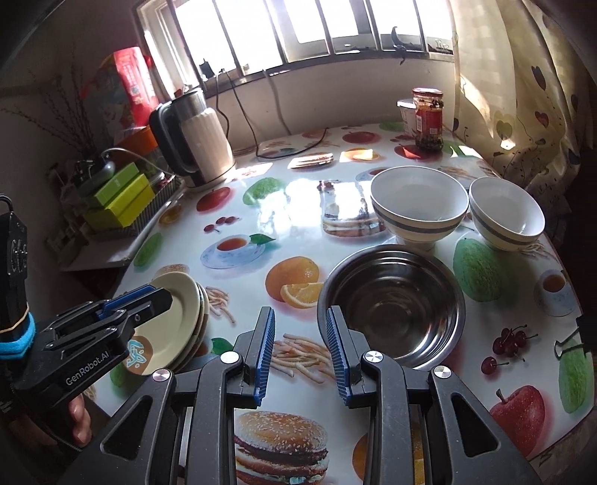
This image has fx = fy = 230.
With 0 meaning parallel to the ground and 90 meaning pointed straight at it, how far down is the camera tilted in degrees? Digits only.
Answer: 43
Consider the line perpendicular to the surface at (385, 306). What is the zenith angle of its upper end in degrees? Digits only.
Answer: 15
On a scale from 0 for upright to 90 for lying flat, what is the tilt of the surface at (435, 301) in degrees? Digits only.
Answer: 38
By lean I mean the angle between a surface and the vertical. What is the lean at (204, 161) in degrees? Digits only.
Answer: 2
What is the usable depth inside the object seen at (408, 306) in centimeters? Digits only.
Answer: 3.5
